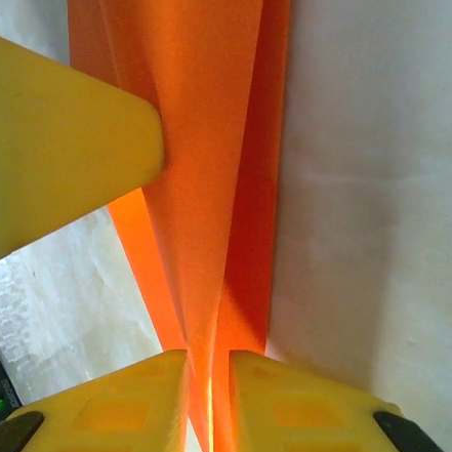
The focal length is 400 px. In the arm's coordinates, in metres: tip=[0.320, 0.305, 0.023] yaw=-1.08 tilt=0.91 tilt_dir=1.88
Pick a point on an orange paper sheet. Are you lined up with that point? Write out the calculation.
Orange paper sheet: pixel (192, 39)
Spot straight below the gripper: (217, 365)
Gap right in the image ≈ -0.010 m
Gap up in the image ≈ 0.071 m
Image right, in the arm's axes = (cos(yaw), sin(yaw)) = (cos(-1.08), sin(-1.08)) = (0.471, -0.882)
Image up, in the arm's axes = (-sin(yaw), cos(yaw)) = (0.882, 0.471)
Move = gap right × image right + gap up × image up = -0.010 × (0.471, -0.882) + 0.071 × (0.882, 0.471) = (0.058, 0.042) m
Goal = tip + move = (0.320, 0.305) + (0.058, 0.042) = (0.378, 0.347) m
Length of the move = √(0.058² + 0.042²) = 0.072 m
Lined up (within 0.02 m)? 0.072 ≥ 0.02, so no
